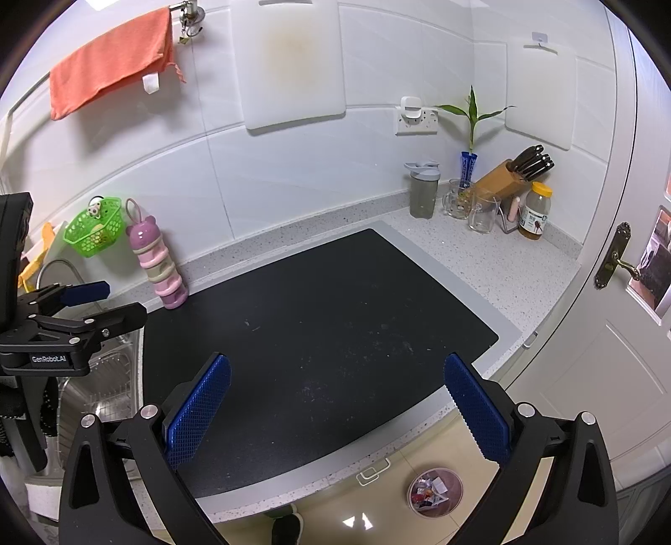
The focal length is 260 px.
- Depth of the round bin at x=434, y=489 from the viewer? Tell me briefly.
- Somewhere near 29.0 in.
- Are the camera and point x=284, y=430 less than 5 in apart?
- nope
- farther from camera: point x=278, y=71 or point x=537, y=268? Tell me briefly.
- Probably point x=537, y=268.
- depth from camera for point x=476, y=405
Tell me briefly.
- Approximately 3.0 in.
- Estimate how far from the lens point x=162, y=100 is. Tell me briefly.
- Depth: 12.5 in.
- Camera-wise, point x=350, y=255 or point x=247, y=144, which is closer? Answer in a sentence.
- That would be point x=247, y=144.
